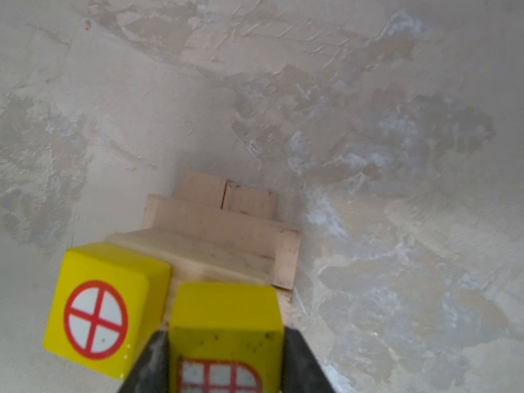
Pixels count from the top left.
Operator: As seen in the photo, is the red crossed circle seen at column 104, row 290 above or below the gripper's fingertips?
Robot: Above
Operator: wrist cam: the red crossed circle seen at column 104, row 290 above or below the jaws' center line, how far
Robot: 0.7 cm up
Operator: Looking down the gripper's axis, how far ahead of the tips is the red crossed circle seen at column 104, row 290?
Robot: Around 1.5 cm
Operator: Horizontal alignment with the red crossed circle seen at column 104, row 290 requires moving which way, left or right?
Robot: Left
